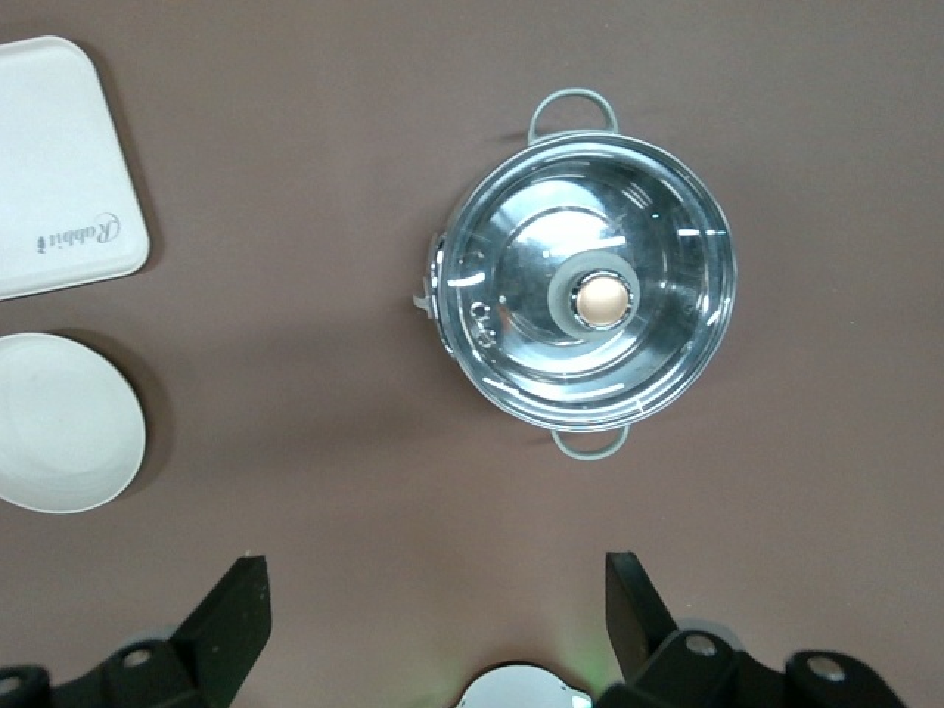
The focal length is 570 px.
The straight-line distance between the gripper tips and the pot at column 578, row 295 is 282 millimetres.
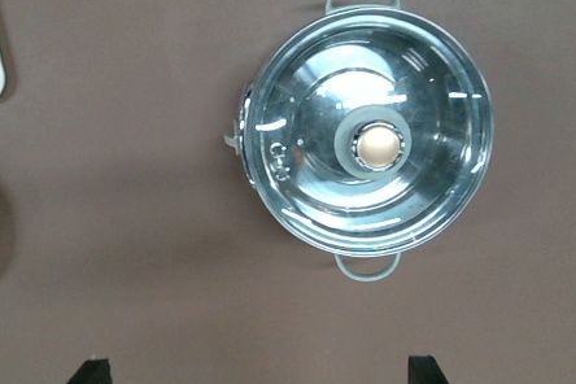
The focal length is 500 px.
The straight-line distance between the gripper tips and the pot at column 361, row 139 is 297 millimetres.
